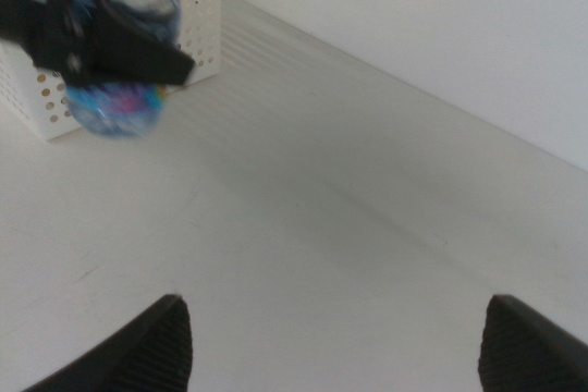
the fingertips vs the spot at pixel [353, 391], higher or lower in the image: higher
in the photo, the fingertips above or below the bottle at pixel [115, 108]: below
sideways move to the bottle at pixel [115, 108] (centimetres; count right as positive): -12.6
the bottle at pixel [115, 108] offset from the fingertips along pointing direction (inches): 7.7
